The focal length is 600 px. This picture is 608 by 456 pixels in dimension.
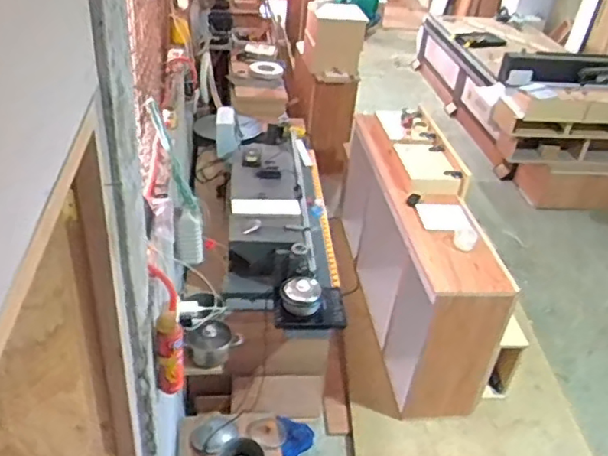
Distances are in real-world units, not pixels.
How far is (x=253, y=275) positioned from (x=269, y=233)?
0.751 ft

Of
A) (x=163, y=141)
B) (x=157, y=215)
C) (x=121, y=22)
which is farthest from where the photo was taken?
(x=163, y=141)

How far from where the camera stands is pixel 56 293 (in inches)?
48.42

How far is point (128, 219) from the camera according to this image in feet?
4.437

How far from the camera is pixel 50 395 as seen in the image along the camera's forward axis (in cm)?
134.3

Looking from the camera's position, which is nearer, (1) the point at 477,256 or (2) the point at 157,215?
(2) the point at 157,215

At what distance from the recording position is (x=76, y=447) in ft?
4.934

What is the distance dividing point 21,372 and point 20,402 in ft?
0.287

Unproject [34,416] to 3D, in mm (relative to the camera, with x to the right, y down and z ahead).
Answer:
(-605, 423, 1347)

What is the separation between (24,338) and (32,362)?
0.073 m

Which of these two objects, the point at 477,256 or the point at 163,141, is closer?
the point at 163,141

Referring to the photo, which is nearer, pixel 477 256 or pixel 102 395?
pixel 102 395

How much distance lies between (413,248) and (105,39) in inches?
80.01

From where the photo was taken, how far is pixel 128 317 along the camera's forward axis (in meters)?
1.446

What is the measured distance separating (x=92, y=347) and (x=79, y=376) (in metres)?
0.078

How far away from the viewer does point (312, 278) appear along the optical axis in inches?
104.28

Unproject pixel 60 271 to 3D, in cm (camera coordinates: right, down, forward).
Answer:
(-49.3, 8.9, 121.3)

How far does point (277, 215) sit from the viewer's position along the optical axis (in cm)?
278.3

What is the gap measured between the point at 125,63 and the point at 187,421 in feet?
5.836

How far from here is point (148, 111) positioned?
2.190 metres

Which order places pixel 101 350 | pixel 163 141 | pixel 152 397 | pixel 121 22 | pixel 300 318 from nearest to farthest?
pixel 121 22 → pixel 101 350 → pixel 152 397 → pixel 163 141 → pixel 300 318

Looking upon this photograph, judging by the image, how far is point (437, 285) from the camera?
2.631 m

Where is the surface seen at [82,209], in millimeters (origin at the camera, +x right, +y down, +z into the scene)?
(-437, -37, 1188)
